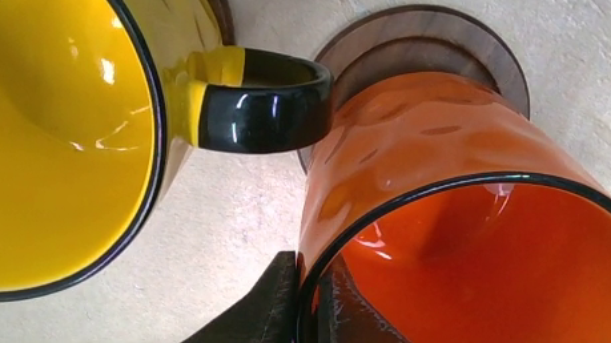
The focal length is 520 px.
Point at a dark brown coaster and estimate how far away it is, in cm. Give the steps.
Pixel: (419, 44)
Edges: (317, 54), (517, 62)
Span in pixels = sqrt((517 - 317)^2 + (62 - 54)^2) = 200 px
Real span ≈ 7.3 cm
Distance = focal length * real span / span in pixels = 520 * 7.3 / 200 = 19.0 cm
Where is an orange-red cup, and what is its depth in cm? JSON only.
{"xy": [466, 210], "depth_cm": 19.9}
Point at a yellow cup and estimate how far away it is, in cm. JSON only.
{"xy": [28, 91], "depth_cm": 17.6}
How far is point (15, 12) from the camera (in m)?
0.168
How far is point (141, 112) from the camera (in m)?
0.187
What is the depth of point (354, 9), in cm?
18.5
